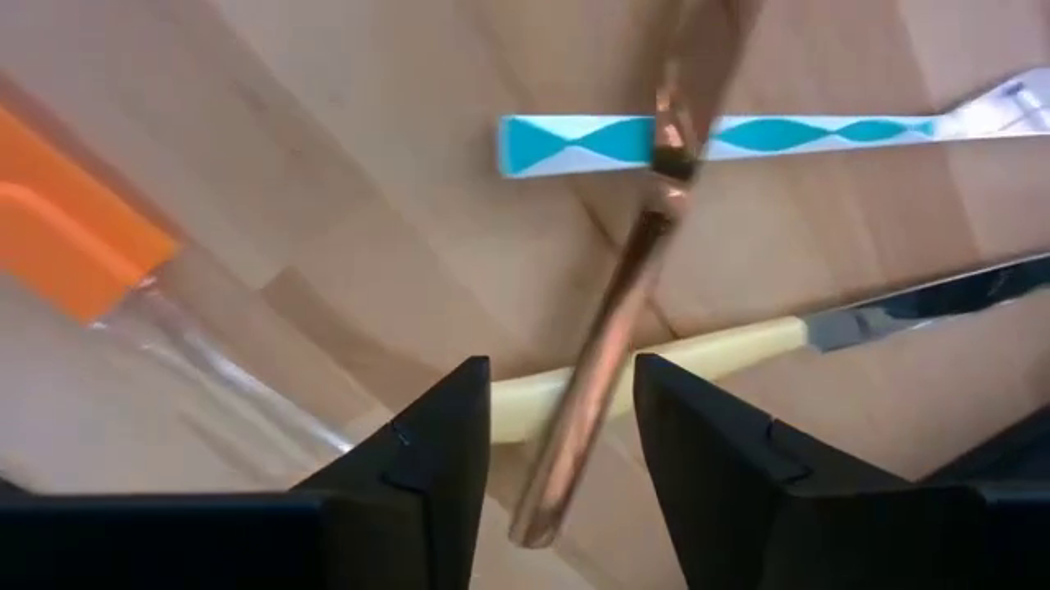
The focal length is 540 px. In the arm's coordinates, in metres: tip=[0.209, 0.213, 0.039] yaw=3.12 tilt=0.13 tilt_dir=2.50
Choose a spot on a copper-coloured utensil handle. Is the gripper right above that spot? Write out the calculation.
Copper-coloured utensil handle: pixel (616, 343)
Where the gripper would land: (543, 288)
Error right in the image ≈ 0.019 m
Error up in the image ≈ -0.014 m
Image right, in the arm's axes = (cos(yaw), sin(yaw)) = (cos(3.12), sin(3.12)) = (-1.000, 0.022)
Image up, in the arm's axes = (-sin(yaw), cos(yaw)) = (-0.022, -1.000)
Move = error right × image right + error up × image up = 0.019 × (-1.000, 0.022) + (-0.014) × (-0.022, -1.000) = (-0.019, 0.014) m
New position = tip + move = (0.209, 0.213) + (-0.019, 0.014) = (0.190, 0.227) m
Length of the move = √((-0.019)² + 0.014²) = 0.024 m
Lined up (within 0.02 m)? 0.024 ≥ 0.02, so no
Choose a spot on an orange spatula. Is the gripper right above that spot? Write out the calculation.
Orange spatula: pixel (74, 238)
Where the gripper would land: (543, 288)
Error right in the image ≈ -0.113 m
Error up in the image ≈ 0.023 m
Image right, in the arm's axes = (cos(yaw), sin(yaw)) = (cos(3.12), sin(3.12)) = (-1.000, 0.022)
Image up, in the arm's axes = (-sin(yaw), cos(yaw)) = (-0.022, -1.000)
Move = error right × image right + error up × image up = -0.113 × (-1.000, 0.022) + 0.023 × (-0.022, -1.000) = (0.112, -0.025) m
New position = tip + move = (0.209, 0.213) + (0.112, -0.025) = (0.321, 0.188) m
Length of the move = √(0.112² + (-0.025)²) = 0.115 m
Lined up (within 0.02 m)? 0.115 ≥ 0.02, so no
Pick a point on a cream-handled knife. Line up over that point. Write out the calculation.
Cream-handled knife: pixel (721, 354)
Where the gripper would land: (543, 288)
Error right in the image ≈ 0.054 m
Error up in the image ≈ -0.023 m
Image right, in the arm's axes = (cos(yaw), sin(yaw)) = (cos(3.12), sin(3.12)) = (-1.000, 0.022)
Image up, in the arm's axes = (-sin(yaw), cos(yaw)) = (-0.022, -1.000)
Move = error right × image right + error up × image up = 0.054 × (-1.000, 0.022) + (-0.023) × (-0.022, -1.000) = (-0.053, 0.024) m
New position = tip + move = (0.209, 0.213) + (-0.053, 0.024) = (0.156, 0.237) m
Length of the move = √((-0.053)² + 0.024²) = 0.058 m
Lined up before the move (within 0.02 m)? 0.058 ≥ 0.02, so no
